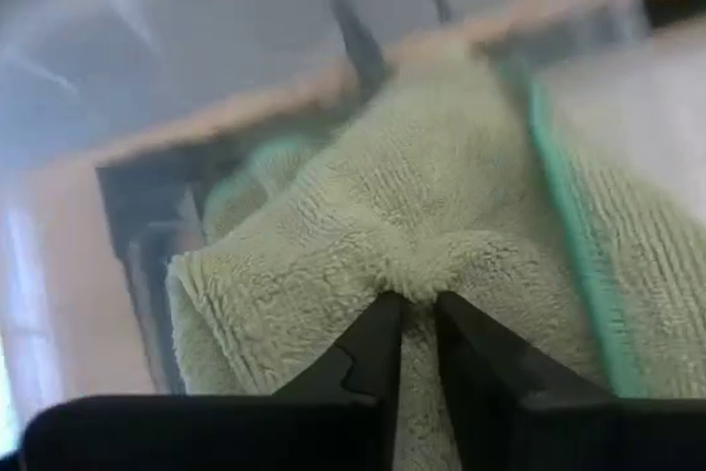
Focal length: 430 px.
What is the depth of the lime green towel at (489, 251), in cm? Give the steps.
Real span ≈ 14.0 cm
Edge pixels: (173, 320), (680, 210)
Span in the image = √((680 - 173)² + (320 - 210)²) = 519 px
Depth = focal length · real span / span in the image = 430 · 14.0 / 519 = 11.6 cm
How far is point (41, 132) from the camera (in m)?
0.296
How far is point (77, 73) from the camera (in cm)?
29.8
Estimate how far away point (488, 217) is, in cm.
12.5
